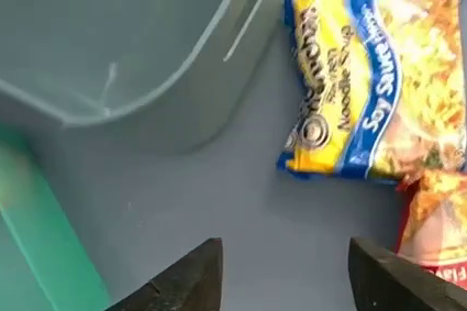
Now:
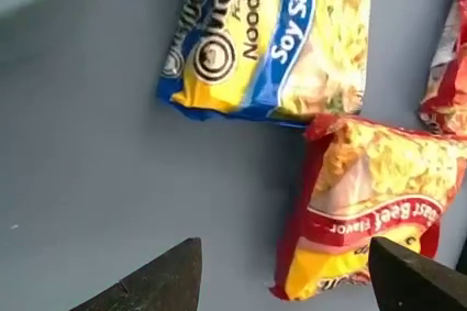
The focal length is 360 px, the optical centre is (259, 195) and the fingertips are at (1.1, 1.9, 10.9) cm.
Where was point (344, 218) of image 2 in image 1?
[431, 263]
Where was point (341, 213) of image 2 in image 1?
[427, 259]
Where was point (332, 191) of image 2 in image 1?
[416, 236]
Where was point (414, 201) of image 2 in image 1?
out of view
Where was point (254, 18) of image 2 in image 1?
[347, 100]
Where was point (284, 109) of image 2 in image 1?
[376, 168]
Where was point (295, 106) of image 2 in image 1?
[388, 165]
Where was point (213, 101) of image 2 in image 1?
[315, 165]
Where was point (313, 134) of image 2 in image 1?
[401, 186]
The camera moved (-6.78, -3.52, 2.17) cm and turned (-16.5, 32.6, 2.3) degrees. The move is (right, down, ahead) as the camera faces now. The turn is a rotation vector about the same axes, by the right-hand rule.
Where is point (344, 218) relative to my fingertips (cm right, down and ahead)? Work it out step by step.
Same point in image 1: (431, 263)
Lens distortion: small
Without the rotation = (431, 263) rotated by (16.5, -32.6, -2.3) degrees = (213, 152)
Disparity in x = 213 − 344 = -131 px
Pixels from centre = 213 − 259 = -46 px
Depth = (focal length × move right − pixels from centre × move ahead) ÷ disparity = (360 × (-6.78) − (-46) × 2.17) ÷ (-131) = (-2440.8 − (-99.82)) ÷ (-131) = -2340.98 ÷ (-131) = 17.9 cm
Right of the camera = (x − centre x) × depth ÷ focal length = (344 − 259) × 17.9 ÷ 360 = 4.2 cm
Down from the camera = (y − centre y) × depth ÷ focal length = (218 − 195) × 17.9 ÷ 360 = 1.1 cm
From the fingertips = (right, down, depth) − fingertips = (4.2, 1.1, 17.9) − (1.1, 1.9, 10.9) = (3.1, -0.8, 7.0) cm
If I closed now, would that point be between the fingertips? no
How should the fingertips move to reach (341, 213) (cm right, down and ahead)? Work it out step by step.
Same point in image 1: (427, 259)
Lens distortion: small
Without the rotation = (427, 259) rotated by (16.5, -32.6, -2.3) degrees = (210, 149)
Disparity in x = 210 − 341 = -131 px
Pixels from centre = 210 − 259 = -49 px
Depth = (focal length × move right − pixels from centre × move ahead) ÷ disparity = (360 × (-6.78) − (-49) × 2.17) ÷ (-131) = (-2440.8 − (-106.33)) ÷ (-131) = -2334.47 ÷ (-131) = 17.8 cm
Right of the camera = (x − centre x) × depth ÷ focal length = (341 − 259) × 17.8 ÷ 360 = 4.1 cm
Down from the camera = (y − centre y) × depth ÷ focal length = (213 − 195) × 17.8 ÷ 360 = 0.9 cm
From the fingertips = (right, down, depth) − fingertips = (4.1, 0.9, 17.8) − (1.1, 1.9, 10.9) = (3.0, -1.0, 6.9) cm
If I closed now, would that point be between the fingertips? no
